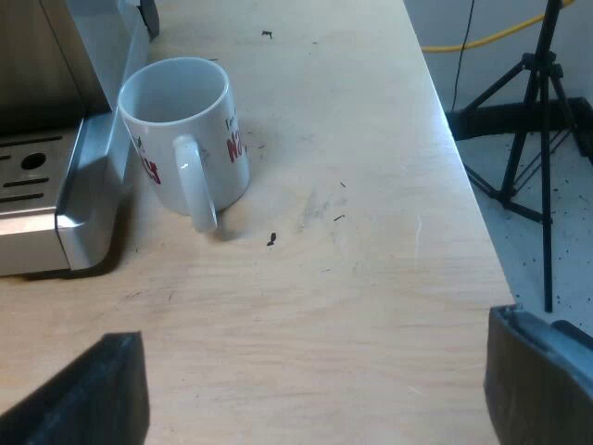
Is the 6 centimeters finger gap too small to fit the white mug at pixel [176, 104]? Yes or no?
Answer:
yes
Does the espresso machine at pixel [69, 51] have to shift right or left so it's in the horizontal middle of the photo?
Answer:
right
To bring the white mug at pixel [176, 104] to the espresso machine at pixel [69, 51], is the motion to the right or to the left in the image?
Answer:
left
